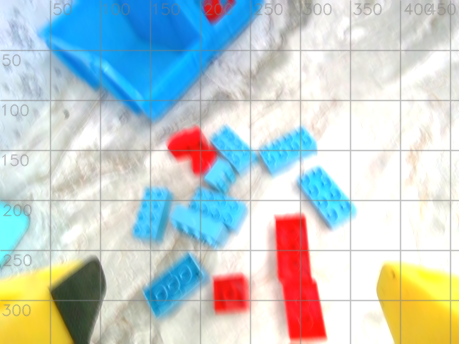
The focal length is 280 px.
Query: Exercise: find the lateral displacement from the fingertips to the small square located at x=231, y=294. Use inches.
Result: Left 0.2 inches.
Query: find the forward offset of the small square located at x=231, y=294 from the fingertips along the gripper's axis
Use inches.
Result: 5.0 inches.
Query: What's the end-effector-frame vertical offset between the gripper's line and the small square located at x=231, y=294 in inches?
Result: Down 6.1 inches.
